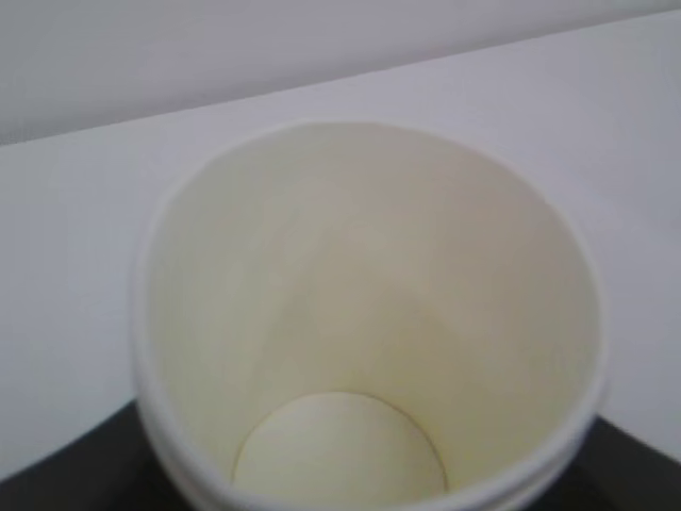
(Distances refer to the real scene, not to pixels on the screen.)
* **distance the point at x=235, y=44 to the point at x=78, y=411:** 286 mm.
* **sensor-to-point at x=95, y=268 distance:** 246 mm.
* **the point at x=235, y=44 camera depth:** 388 mm.
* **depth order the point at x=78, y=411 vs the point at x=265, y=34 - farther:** The point at x=265, y=34.
